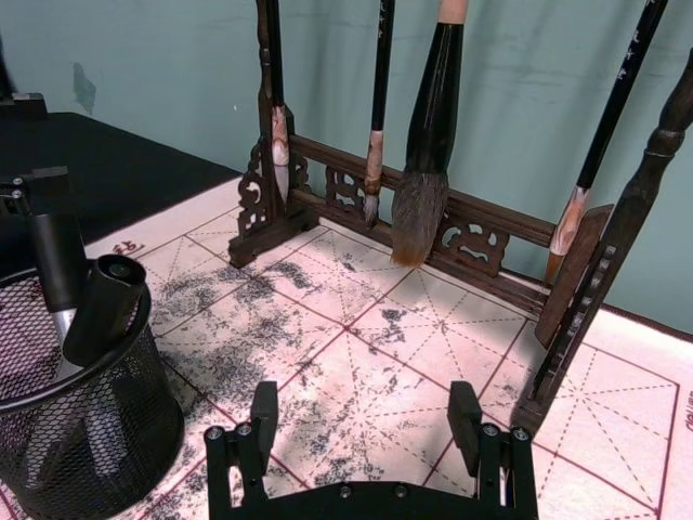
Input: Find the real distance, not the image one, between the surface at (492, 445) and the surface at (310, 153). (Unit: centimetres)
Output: ~24.3 cm
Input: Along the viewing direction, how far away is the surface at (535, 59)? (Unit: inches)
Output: ~11.8 in
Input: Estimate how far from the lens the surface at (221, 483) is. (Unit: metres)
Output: ~0.120 m
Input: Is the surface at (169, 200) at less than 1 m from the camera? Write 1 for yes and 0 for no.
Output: 1
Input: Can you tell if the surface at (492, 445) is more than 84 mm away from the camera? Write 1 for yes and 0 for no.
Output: 1
